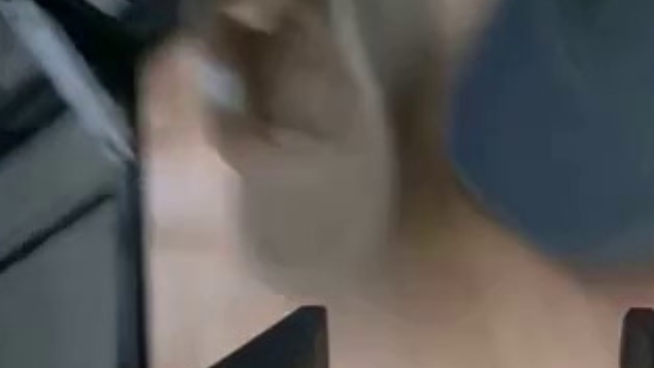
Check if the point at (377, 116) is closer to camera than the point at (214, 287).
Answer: Yep.
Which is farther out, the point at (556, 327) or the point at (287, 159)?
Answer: The point at (287, 159) is the farther one.
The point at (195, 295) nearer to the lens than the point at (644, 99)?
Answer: Nope.
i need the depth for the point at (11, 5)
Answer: Close to 61.0 centimetres.
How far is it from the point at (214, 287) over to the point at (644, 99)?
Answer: My estimate is 29.6 centimetres.
